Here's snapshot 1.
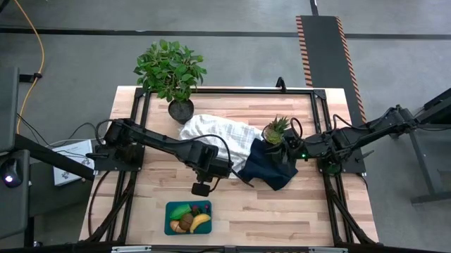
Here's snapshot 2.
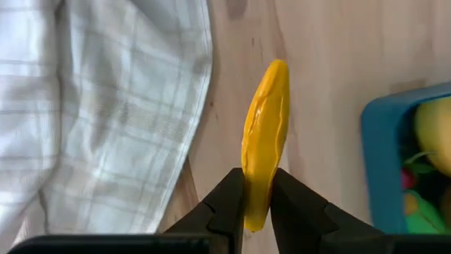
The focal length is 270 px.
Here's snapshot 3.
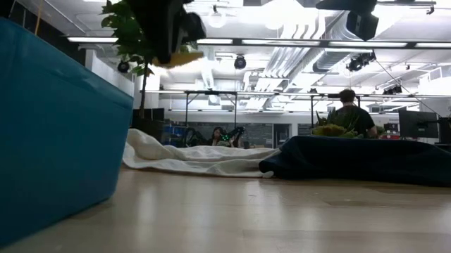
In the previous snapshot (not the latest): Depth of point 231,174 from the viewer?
3.9 inches.
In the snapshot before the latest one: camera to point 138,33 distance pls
The depth is 8.3 inches.
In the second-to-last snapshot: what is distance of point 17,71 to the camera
The camera is 8.4 inches from point 17,71.
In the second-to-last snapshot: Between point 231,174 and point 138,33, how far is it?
It comes to 6.3 inches.
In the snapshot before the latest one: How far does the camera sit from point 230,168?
That's 9.5 inches.
